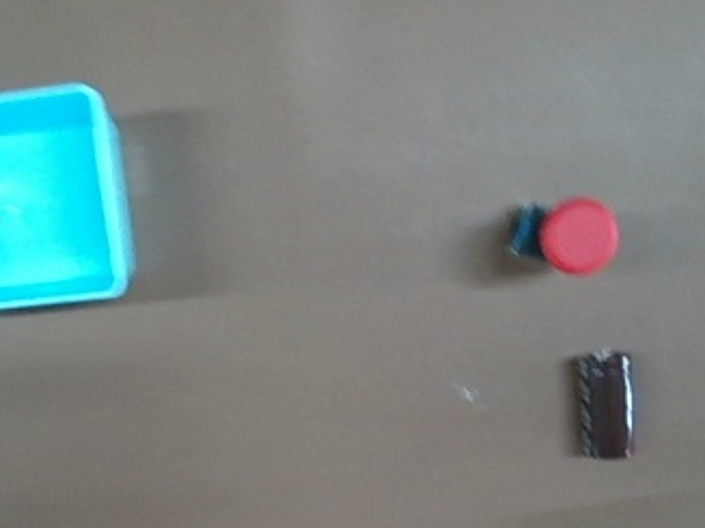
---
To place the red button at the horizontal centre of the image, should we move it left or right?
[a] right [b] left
b
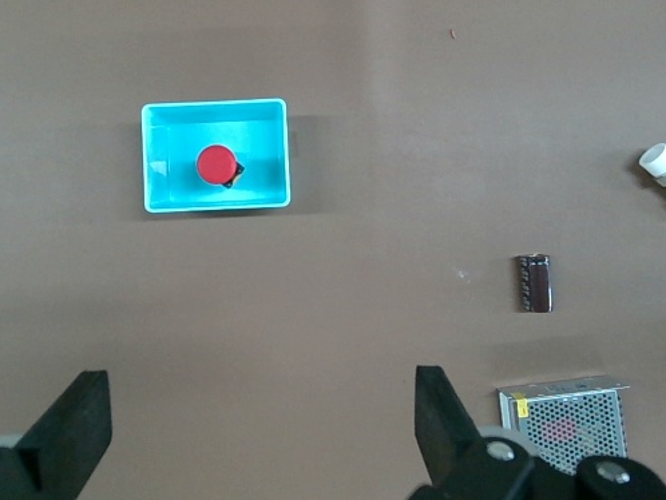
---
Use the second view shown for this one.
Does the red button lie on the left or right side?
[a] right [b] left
b
